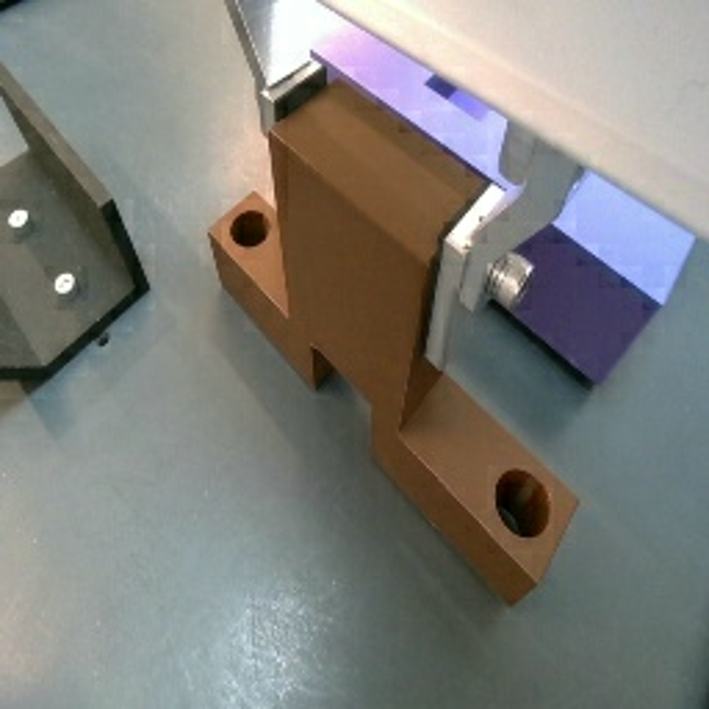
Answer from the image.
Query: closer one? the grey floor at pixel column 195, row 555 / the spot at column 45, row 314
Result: the grey floor at pixel column 195, row 555
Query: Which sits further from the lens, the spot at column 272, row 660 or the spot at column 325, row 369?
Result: the spot at column 325, row 369
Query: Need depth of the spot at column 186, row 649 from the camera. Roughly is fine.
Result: 16cm
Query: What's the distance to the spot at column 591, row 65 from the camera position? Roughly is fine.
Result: 6cm
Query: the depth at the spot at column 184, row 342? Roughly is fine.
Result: 22cm
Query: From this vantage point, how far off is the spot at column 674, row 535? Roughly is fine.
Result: 18cm
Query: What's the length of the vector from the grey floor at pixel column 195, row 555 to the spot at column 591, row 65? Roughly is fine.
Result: 18cm
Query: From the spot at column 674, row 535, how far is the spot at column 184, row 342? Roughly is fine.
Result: 23cm
